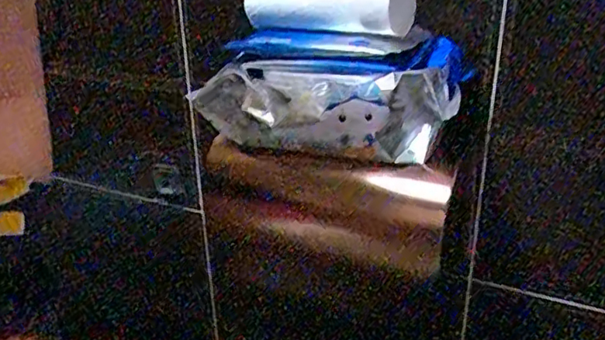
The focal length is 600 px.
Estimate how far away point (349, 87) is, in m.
0.425
